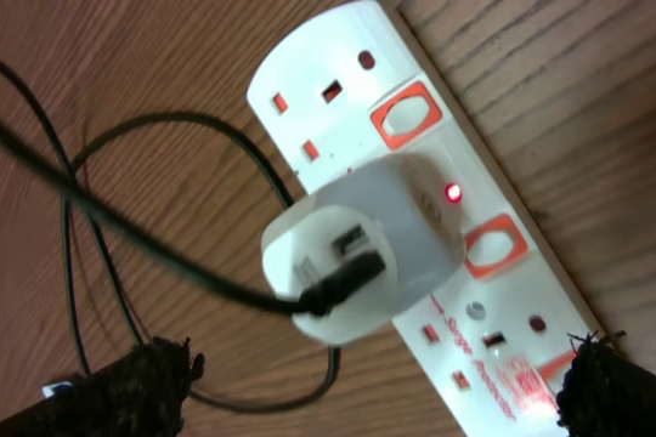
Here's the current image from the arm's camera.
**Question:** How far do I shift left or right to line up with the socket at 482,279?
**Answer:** 3.5 centimetres right

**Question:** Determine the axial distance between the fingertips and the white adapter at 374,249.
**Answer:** 2.8 centimetres

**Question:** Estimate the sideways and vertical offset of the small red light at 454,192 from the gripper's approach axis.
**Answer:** 2.5 centimetres right and 2.2 centimetres up

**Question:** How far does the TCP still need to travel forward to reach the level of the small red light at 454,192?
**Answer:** 5.7 centimetres

